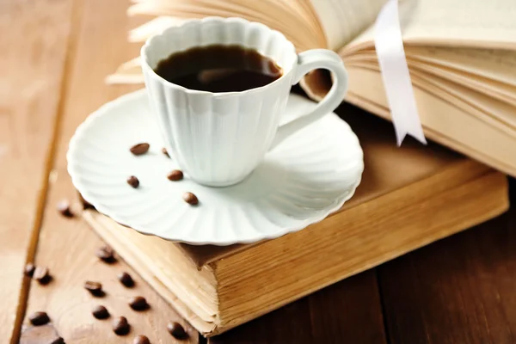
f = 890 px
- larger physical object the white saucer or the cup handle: the white saucer
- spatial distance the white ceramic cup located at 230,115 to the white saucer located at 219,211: 2 inches
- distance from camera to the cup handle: 18 inches
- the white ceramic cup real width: 3 inches
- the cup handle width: 1 inch
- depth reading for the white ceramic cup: 17 inches
